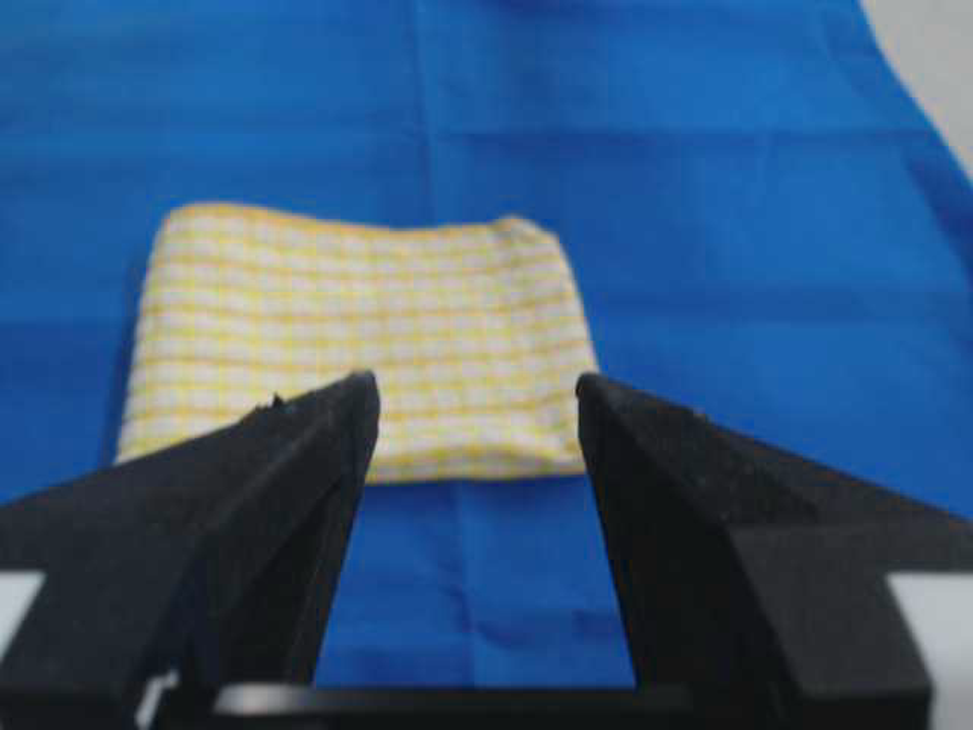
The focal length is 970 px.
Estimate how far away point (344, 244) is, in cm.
44.6
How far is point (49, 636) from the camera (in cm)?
8.9
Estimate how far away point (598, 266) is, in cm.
45.8
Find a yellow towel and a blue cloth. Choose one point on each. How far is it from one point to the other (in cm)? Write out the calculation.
Yellow towel: pixel (265, 303), depth ≈ 41.7 cm
Blue cloth: pixel (757, 209), depth ≈ 49.8 cm
Offset in the image plane ≈ 24.2 cm
Depth offset = 49.8 - 41.7 = 8.1 cm
Straight-line distance = √(offset in the image plane² + depth offset²) = √(24.2² + 8.1²) = 25.5 cm
